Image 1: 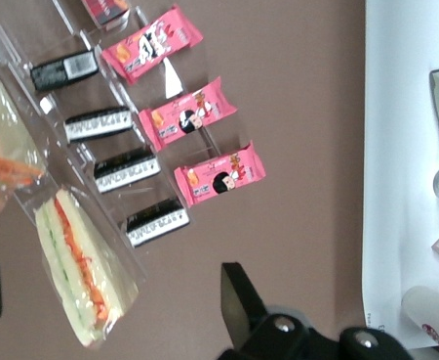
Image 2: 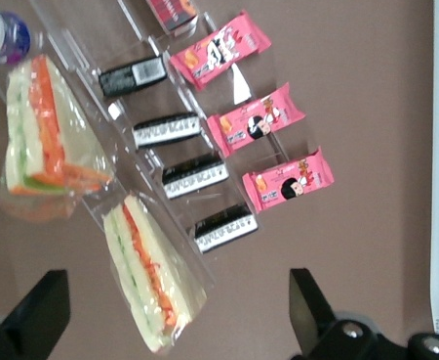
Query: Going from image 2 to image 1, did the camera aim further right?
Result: yes
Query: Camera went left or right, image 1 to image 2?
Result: left
